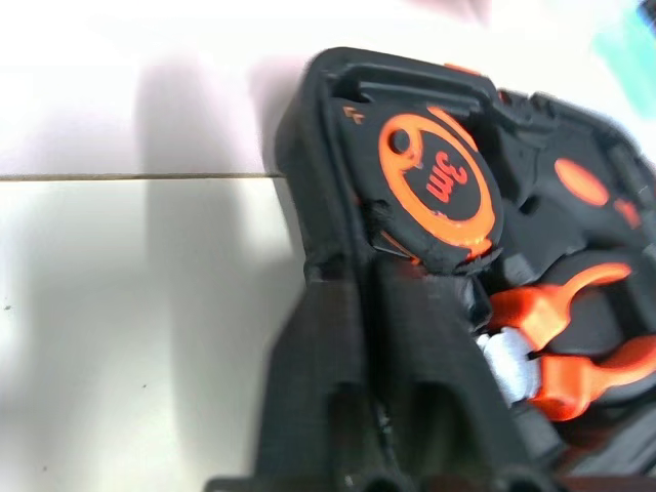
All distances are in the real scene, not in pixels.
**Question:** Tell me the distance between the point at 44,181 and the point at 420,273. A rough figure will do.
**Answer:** about 4in

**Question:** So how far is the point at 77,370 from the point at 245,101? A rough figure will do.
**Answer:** about 4in

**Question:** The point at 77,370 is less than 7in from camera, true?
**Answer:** yes

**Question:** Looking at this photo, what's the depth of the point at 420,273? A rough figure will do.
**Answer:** about 3in

